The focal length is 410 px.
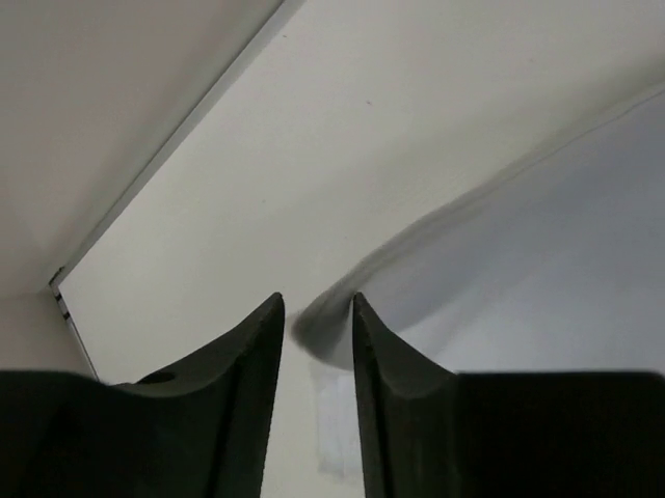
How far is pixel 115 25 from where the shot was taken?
11.40 inches

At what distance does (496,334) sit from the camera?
0.28 metres

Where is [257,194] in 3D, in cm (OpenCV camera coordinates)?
(-7.0, -5.4, 37.7)

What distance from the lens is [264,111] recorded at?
1.197 ft

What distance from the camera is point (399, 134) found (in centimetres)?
30.6

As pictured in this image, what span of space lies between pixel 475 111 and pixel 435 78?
0.126 ft

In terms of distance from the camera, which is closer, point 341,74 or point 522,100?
point 522,100

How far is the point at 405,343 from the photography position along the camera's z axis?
98 millimetres

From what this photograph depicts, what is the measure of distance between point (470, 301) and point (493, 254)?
3.7 centimetres

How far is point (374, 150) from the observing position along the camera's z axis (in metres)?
0.32

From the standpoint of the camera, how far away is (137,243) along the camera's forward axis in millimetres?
471

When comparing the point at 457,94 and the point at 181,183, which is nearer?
the point at 457,94

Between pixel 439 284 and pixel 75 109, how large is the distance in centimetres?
32.6

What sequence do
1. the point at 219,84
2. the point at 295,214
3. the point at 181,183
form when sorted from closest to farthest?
the point at 295,214 < the point at 219,84 < the point at 181,183

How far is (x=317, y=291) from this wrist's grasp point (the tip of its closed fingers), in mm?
204

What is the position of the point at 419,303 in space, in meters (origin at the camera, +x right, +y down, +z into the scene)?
(0.064, 0.037, 0.302)

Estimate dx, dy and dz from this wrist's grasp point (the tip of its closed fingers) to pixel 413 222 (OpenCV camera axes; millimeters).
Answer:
(66, -39, 157)

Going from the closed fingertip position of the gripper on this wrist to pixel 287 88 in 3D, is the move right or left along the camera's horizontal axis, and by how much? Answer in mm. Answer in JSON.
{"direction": "left", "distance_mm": 33}

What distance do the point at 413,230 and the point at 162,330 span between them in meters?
0.32

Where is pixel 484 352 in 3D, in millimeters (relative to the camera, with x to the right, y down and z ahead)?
(108, 71, 288)

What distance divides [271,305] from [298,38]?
11.28 inches

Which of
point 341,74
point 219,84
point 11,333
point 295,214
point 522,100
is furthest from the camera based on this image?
point 11,333

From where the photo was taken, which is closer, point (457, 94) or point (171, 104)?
point (457, 94)

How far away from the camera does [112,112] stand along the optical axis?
361 millimetres

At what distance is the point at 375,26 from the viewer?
1.009ft

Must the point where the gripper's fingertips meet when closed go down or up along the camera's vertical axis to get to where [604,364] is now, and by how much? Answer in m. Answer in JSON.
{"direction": "down", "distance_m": 0.054}

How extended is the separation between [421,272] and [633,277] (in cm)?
12.8
